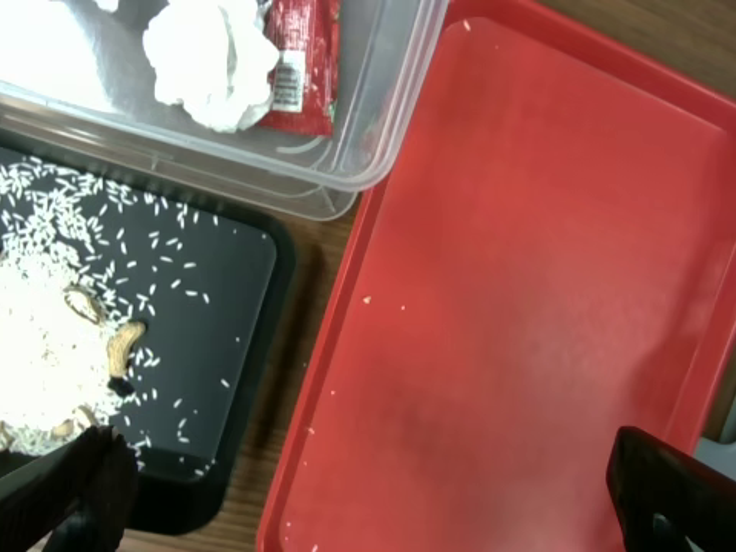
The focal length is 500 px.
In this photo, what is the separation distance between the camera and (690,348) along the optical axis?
0.376m

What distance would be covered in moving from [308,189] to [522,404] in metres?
0.210

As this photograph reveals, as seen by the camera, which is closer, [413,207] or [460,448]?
[413,207]

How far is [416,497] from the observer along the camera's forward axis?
13.49 inches

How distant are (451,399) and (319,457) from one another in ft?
0.316

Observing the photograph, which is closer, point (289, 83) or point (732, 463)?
point (289, 83)

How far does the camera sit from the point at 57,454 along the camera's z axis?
7.8 centimetres

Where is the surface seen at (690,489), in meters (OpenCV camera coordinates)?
(0.047, 0.031, 0.071)

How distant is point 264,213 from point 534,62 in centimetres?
20.1

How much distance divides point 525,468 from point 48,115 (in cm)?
37.7

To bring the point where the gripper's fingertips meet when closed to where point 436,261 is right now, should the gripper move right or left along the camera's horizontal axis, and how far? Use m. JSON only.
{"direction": "right", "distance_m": 0.045}

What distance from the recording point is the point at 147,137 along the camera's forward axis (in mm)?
280

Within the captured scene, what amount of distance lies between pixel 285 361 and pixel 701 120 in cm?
33.9

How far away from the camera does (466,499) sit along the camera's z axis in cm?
35.1

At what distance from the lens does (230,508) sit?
0.316 meters

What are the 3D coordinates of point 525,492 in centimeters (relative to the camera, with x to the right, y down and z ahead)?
(11.5, 15.8, 36.0)

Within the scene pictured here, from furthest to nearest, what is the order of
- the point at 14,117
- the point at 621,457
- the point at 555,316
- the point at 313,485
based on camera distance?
the point at 555,316
the point at 313,485
the point at 14,117
the point at 621,457

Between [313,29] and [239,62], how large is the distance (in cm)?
4.7

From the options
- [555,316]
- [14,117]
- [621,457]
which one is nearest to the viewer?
[621,457]

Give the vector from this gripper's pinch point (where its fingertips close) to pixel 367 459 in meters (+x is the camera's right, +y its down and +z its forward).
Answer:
(0.000, 0.088, 0.237)

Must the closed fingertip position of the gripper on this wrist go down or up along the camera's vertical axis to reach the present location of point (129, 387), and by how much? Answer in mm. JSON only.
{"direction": "down", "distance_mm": 32}

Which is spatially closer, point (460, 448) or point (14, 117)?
point (14, 117)

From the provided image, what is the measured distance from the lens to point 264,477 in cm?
31.8

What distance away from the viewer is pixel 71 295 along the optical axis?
28.3 centimetres

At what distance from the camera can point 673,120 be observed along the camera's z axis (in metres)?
0.350

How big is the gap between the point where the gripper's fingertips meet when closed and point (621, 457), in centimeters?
4.7

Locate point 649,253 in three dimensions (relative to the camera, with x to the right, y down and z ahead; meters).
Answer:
(0.205, -0.016, 0.359)
